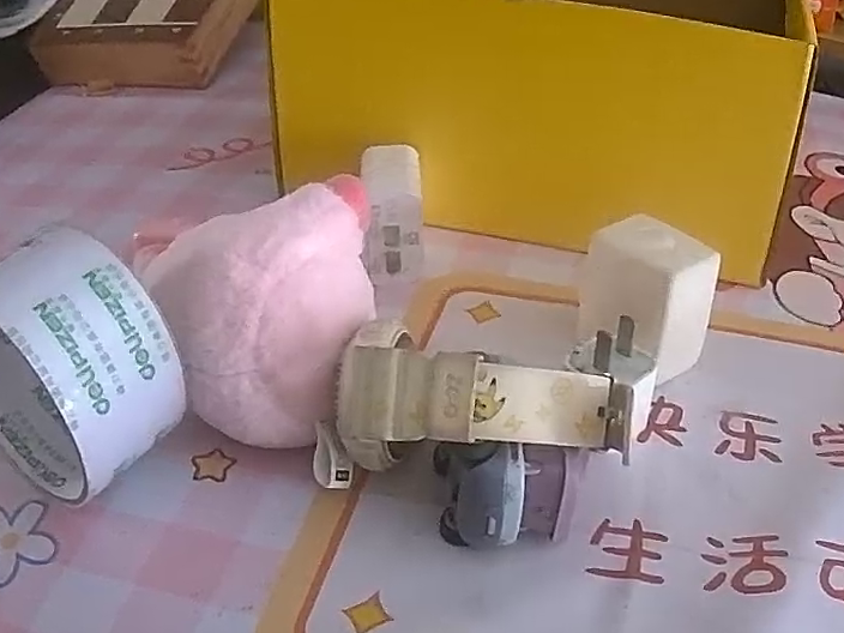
**If only the right half of the picture were kept, would the chessboard case at <164, 5> be cropped out?**
yes

**If the pink plush toy is the target, which direction of camera turn would correct the aim, right or left?**
left

**Once the picture is given a quarter turn to the left, is the pink plush toy positioned higher or lower than the white block at <644, 270>?**
lower

**If the yellow box at <571, 80> were tagged 'large' and the pink plush toy tagged 'small', would the tags be wrong?**
no

**Is the statement that the yellow box at <571, 80> outsizes the pink plush toy in real life untrue?**
no

